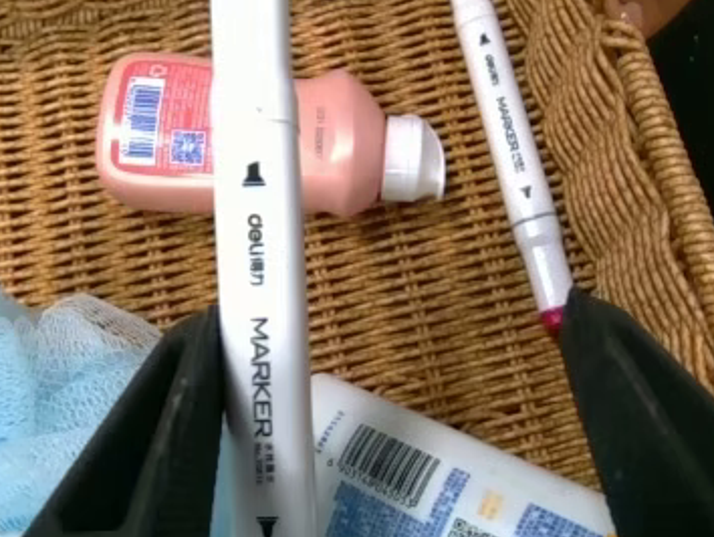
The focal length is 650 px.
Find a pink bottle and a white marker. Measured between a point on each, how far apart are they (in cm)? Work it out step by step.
Pink bottle: pixel (368, 154), depth ≈ 21.1 cm
White marker: pixel (253, 101), depth ≈ 11.5 cm
Gap in the image plane ≈ 3.0 cm
Depth gap = 21.1 - 11.5 = 9.6 cm
Total distance = √(gap in the image plane² + depth gap²) = √(3.0² + 9.6²) = 10.1 cm
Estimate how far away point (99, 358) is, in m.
0.141
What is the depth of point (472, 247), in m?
0.235
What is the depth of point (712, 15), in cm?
24.9
